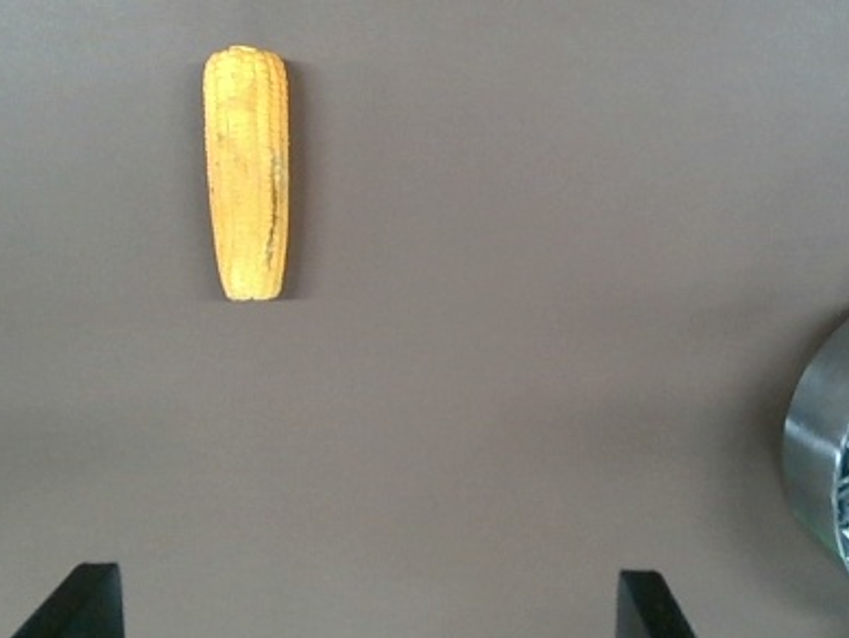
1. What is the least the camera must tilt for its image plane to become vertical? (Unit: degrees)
Approximately 76°.
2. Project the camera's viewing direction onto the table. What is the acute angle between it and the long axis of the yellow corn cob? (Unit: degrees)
Approximately 2°.
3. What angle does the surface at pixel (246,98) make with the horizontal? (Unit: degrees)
Approximately 12°.
